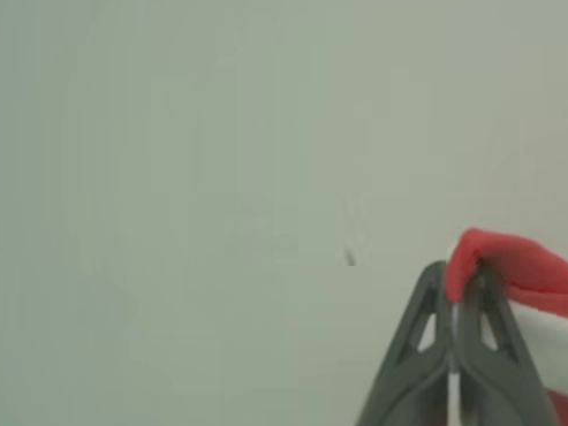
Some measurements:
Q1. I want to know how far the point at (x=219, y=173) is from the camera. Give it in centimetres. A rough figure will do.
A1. roughly 33 cm

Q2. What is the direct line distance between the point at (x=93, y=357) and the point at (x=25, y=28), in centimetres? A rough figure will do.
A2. roughly 16 cm

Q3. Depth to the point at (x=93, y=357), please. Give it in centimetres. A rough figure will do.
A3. roughly 31 cm

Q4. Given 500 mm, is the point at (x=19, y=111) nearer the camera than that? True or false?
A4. true

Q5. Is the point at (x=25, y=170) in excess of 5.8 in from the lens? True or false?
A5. true

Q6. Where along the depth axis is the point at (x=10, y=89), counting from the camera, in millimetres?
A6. roughly 303 mm

